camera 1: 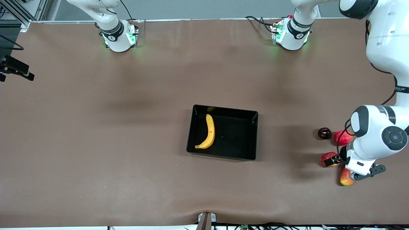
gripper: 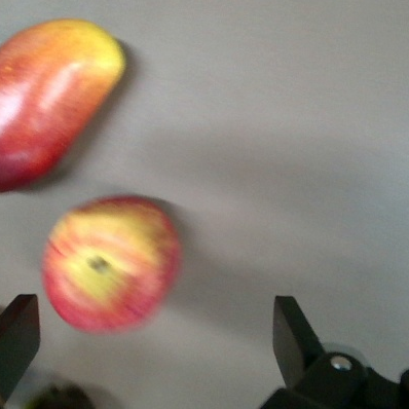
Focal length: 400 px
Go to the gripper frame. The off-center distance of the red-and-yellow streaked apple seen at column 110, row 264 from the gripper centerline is 25 millimeters left.
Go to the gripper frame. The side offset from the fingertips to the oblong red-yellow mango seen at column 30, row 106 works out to 69 millimeters left.
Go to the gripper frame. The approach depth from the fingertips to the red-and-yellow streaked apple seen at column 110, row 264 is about 36 millimeters.
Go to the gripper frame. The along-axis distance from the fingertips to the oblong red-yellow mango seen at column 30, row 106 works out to 51 millimeters.
